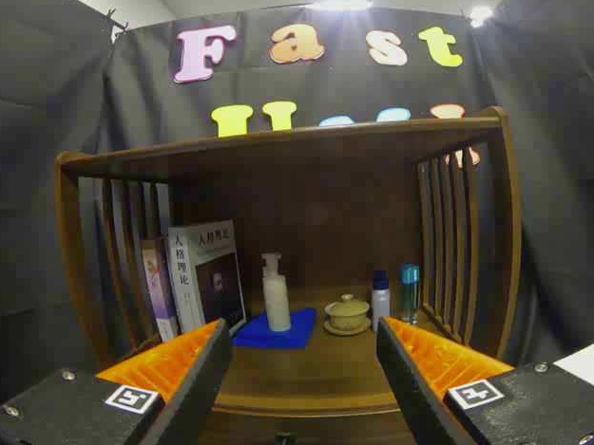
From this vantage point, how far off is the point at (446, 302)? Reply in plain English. The distance between the lens and the point at (446, 302) is 18.6 inches.
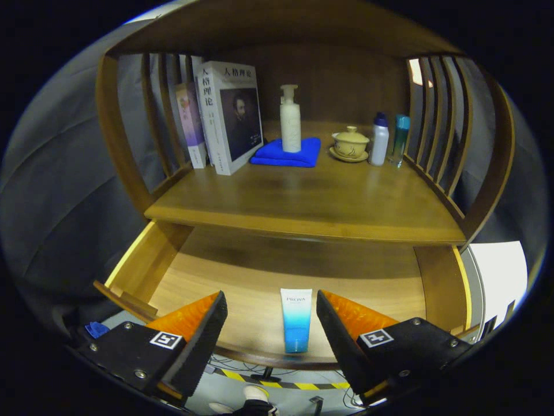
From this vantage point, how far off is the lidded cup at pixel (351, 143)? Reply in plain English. The distance between the lens and the lidded cup at pixel (351, 143) is 13.0 inches.
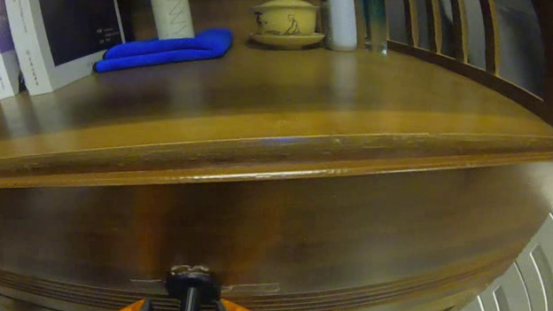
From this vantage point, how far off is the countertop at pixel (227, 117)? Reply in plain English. The distance between the lens and the countertop at pixel (227, 117) is 4.6 inches.
